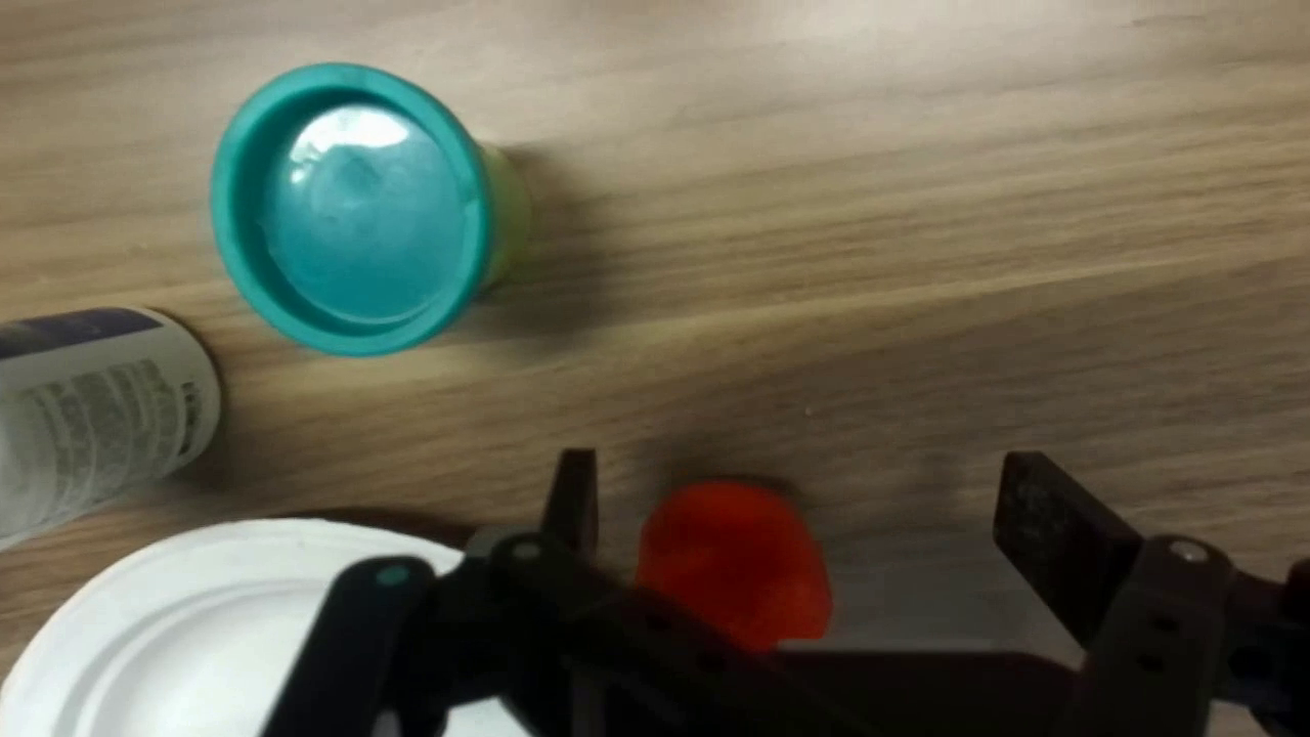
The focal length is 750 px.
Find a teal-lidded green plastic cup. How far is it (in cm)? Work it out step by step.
Pixel: (370, 211)
Edges: (247, 101), (459, 313)
Size in pixels = sqrt((459 - 247)^2 + (313 - 101)^2) = 300 px
Physical size ≈ 5.0 cm
Distance = focal length * physical size / size in pixels = 750 * 5.0 / 300 = 12.5 cm
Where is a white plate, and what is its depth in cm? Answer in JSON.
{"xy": [157, 658], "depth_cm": 20.5}
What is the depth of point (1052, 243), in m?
0.171
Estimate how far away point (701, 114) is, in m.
0.174
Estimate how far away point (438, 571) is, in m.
0.179
